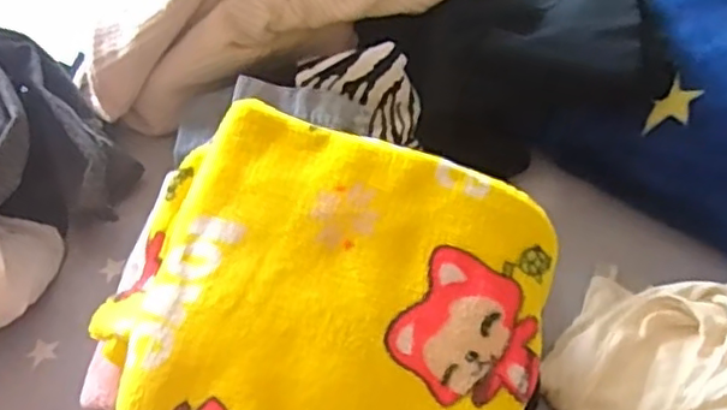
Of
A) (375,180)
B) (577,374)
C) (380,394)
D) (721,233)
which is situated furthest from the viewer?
(721,233)

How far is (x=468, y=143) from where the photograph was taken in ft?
2.623

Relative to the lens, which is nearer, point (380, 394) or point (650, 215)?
point (380, 394)

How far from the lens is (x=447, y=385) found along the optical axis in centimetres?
48.4

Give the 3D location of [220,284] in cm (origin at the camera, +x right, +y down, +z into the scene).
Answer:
(-10.2, 5.6, 50.8)

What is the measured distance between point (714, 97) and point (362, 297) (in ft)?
1.397

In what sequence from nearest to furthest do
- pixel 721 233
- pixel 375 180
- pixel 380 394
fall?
1. pixel 380 394
2. pixel 375 180
3. pixel 721 233

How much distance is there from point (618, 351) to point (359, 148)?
304 millimetres

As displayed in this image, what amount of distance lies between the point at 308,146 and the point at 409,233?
0.106 meters

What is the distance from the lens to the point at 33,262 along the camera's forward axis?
0.701 metres

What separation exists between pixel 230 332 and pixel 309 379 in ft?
0.208

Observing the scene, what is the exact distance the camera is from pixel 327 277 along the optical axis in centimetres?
50.9

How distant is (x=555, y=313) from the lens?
71.5 centimetres

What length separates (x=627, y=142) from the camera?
0.766 metres

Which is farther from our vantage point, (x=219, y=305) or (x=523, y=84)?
(x=523, y=84)

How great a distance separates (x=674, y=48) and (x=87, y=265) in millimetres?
628

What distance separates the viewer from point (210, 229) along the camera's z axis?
1.748ft

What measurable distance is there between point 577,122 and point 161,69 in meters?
0.450

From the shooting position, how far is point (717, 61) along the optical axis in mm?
753

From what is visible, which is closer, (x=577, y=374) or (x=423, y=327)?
(x=423, y=327)

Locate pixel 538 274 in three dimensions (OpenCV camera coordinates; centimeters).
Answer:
(12.5, 5.1, 54.1)

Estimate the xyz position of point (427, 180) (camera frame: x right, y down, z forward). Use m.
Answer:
(0.045, -0.017, 0.544)

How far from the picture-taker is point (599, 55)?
29.49 inches
